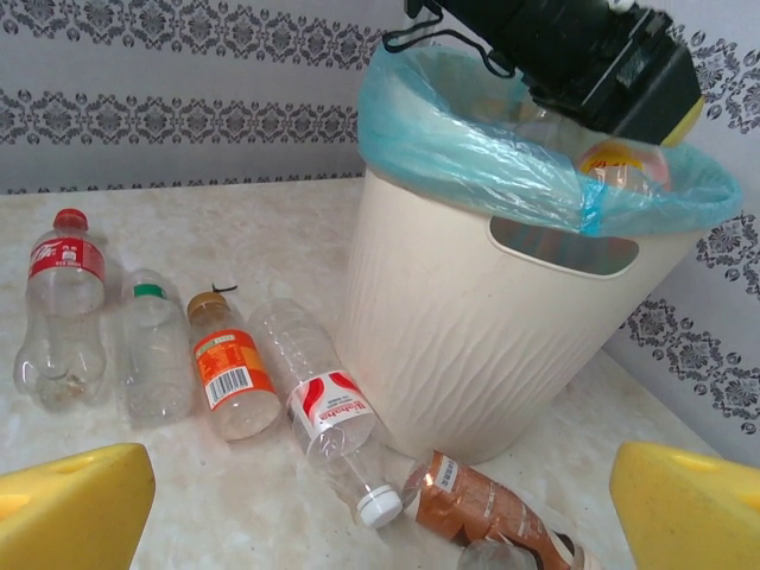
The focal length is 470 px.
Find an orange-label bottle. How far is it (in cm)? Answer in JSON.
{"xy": [230, 368], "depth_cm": 38.3}
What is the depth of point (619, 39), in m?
0.267
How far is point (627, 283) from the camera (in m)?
0.288
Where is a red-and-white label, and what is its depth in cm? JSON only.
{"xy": [62, 252], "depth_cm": 43.0}
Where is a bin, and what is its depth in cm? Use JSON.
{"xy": [476, 311], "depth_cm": 30.8}
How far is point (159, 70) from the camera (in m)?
0.633
